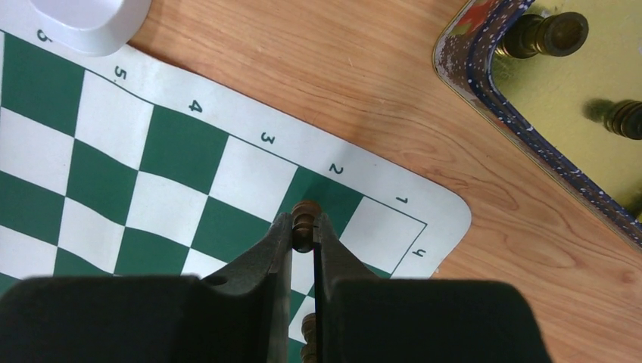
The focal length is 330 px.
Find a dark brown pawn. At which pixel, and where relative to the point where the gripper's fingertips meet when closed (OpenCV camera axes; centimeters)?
(304, 215), offset (0.0, -0.4, -0.8)

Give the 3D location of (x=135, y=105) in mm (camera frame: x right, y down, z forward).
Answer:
(-89, -36, 157)

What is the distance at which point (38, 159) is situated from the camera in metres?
0.17

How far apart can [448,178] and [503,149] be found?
0.094ft

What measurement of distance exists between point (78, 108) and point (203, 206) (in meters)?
0.08

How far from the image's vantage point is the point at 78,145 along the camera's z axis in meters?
0.17

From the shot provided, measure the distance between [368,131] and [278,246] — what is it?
0.08 metres

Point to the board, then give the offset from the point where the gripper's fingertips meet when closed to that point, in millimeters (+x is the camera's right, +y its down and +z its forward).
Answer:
(106,106), offset (-98, -56, 9)

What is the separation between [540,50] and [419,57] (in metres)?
0.05

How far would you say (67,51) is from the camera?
150 mm

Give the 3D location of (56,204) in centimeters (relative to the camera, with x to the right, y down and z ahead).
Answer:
(-14.7, 1.4, 18.2)

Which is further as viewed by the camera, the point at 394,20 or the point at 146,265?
the point at 146,265

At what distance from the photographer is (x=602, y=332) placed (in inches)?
7.67

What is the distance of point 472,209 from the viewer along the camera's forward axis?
0.17 m

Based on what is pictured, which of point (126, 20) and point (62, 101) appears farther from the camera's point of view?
point (62, 101)

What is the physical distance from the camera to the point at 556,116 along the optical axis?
0.15 metres

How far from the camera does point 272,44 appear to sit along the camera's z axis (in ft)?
0.47

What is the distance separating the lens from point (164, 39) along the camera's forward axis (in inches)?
5.77

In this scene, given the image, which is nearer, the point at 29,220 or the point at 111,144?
the point at 111,144
